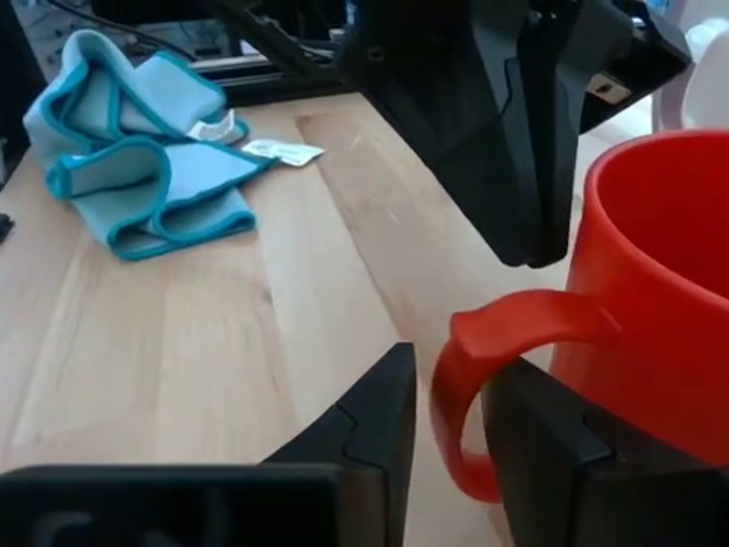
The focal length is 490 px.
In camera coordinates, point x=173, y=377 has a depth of 19.4 centimeters.
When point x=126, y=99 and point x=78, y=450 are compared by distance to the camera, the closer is point x=78, y=450.
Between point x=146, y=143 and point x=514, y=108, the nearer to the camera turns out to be point x=514, y=108.
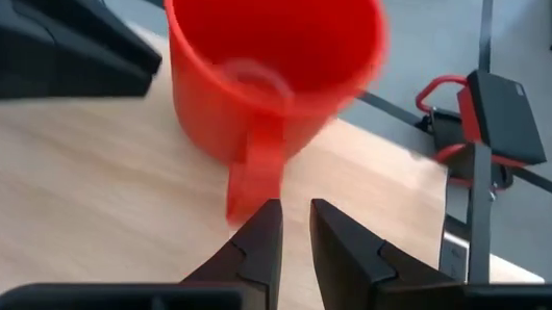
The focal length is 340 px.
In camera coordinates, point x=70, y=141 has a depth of 17.8 centimeters.
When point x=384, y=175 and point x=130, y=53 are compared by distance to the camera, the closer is point x=130, y=53.
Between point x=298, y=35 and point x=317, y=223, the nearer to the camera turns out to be point x=317, y=223.
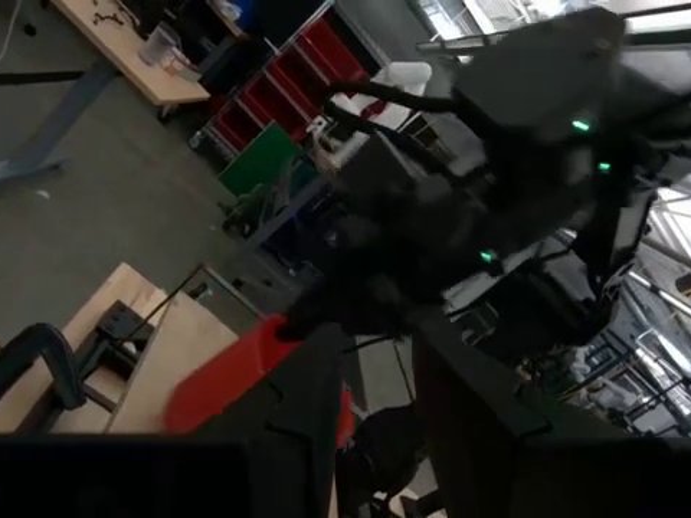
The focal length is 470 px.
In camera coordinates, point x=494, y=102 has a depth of 21.5 centimeters.
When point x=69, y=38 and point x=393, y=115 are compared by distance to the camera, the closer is point x=393, y=115.
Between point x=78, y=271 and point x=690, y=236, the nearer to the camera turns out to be point x=78, y=271.
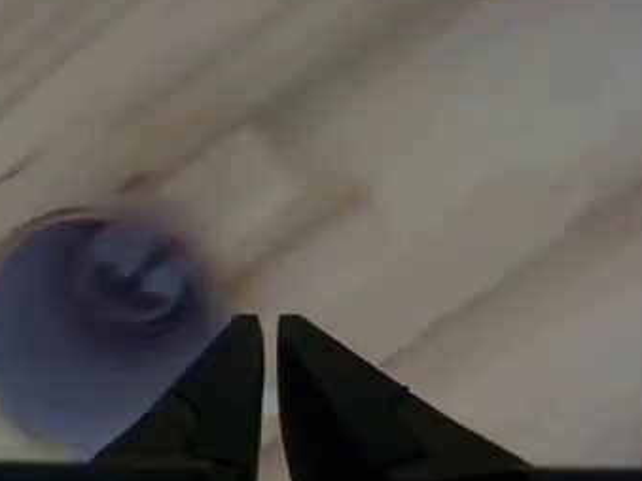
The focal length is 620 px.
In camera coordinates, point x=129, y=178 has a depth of 27.2 centimeters.
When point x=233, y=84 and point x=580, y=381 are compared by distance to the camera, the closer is point x=233, y=84.
